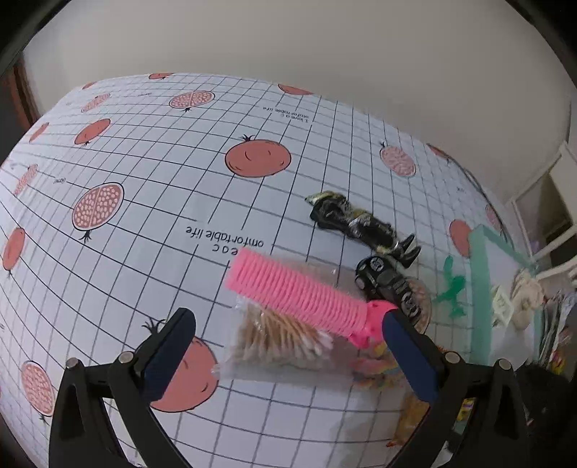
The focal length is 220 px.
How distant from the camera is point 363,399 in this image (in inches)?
5.40

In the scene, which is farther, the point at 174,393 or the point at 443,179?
the point at 443,179

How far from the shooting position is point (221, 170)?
0.21 metres

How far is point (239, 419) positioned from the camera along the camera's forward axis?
0.12m

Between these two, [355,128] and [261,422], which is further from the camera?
[355,128]

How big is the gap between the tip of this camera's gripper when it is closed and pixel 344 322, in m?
0.04

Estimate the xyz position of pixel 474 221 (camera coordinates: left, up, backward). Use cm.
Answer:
(-30.4, 4.4, -26.4)

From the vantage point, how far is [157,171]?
0.19 metres

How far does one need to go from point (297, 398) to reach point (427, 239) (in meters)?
0.21

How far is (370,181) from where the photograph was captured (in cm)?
23.8

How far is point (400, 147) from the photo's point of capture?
0.29 m

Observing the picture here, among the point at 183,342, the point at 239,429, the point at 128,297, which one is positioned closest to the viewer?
the point at 183,342

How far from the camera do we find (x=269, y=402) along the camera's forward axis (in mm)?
127

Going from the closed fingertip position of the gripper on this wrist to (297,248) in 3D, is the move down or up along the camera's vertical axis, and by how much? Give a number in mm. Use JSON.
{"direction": "up", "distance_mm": 34}

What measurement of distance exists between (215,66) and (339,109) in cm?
25.2

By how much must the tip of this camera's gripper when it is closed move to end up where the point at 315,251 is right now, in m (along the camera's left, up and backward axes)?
(-0.023, 0.032, -0.055)

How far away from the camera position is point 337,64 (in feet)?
0.91

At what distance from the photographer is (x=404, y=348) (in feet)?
0.26

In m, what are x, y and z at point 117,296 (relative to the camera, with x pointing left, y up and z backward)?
(0.135, -0.038, -0.136)

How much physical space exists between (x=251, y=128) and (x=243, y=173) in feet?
0.27

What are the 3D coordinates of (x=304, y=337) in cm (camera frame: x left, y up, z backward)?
(-1.1, -5.5, -12.7)

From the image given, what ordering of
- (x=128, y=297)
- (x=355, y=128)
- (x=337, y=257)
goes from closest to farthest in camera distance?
(x=128, y=297), (x=337, y=257), (x=355, y=128)

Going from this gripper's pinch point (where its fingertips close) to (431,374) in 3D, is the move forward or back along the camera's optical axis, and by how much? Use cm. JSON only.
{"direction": "back", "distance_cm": 7.3}

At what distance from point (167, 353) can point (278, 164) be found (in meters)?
0.20

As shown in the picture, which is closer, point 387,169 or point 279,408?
point 279,408

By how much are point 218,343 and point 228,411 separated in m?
0.05

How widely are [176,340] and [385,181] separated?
265 millimetres
